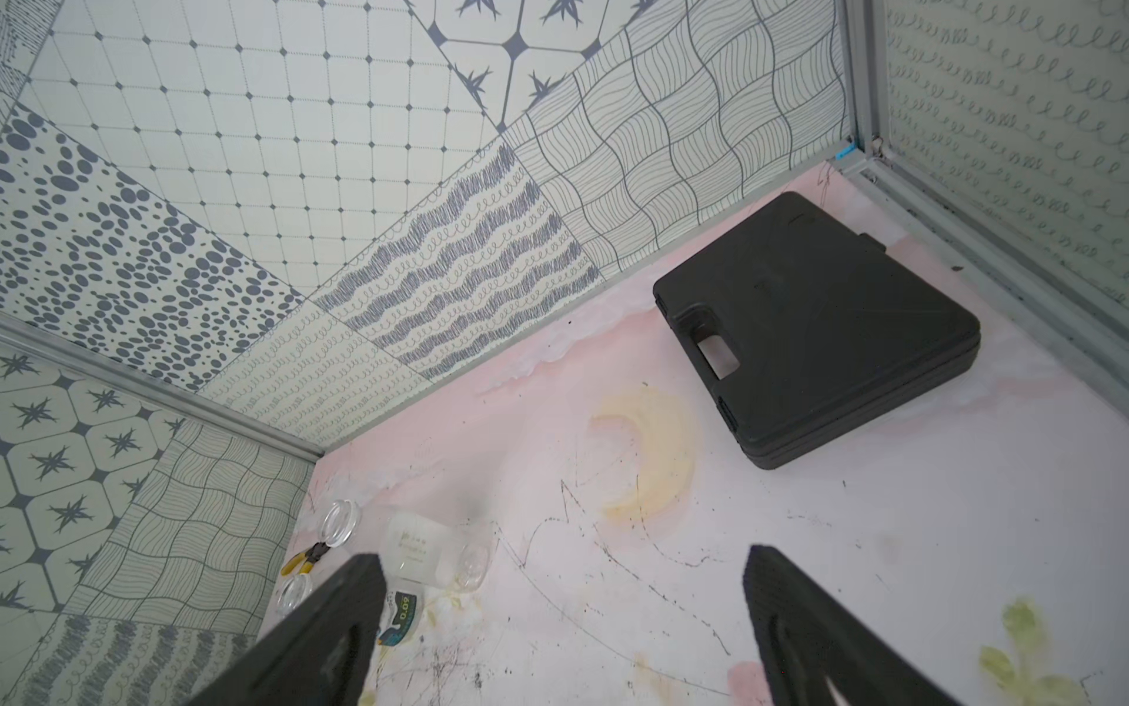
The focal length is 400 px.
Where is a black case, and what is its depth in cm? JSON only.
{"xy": [841, 332], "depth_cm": 33.3}
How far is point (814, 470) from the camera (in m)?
0.35
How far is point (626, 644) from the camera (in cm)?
36.4
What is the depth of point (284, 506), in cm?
87.3
